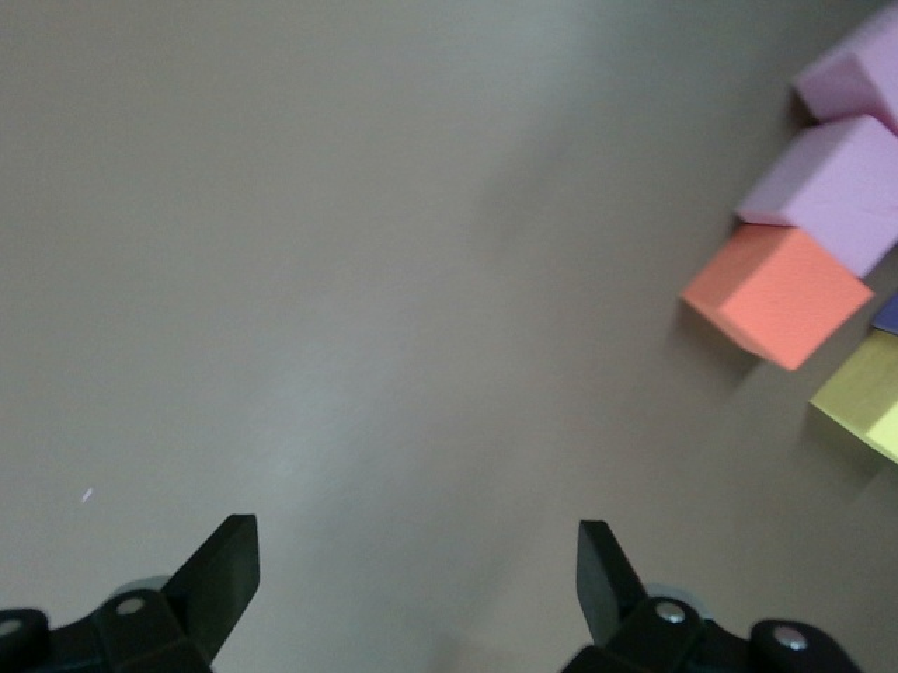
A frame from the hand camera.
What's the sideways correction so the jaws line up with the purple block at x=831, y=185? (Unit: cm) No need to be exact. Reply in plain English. Maybe 21 cm to the right.
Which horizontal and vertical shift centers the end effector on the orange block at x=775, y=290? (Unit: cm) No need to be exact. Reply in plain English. Shift 19 cm to the right and 8 cm up.
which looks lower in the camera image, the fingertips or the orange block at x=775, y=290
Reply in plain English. In the camera image, the fingertips appear lower than the orange block at x=775, y=290.
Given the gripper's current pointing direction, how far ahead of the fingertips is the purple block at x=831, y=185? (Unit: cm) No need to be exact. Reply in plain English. Roughly 14 cm ahead of the tips.
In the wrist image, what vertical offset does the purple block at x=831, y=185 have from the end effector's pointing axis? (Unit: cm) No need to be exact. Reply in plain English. Should be 14 cm up.
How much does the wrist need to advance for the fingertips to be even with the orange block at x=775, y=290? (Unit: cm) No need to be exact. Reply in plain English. Estimated 14 cm.
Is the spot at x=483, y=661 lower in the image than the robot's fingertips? Yes.
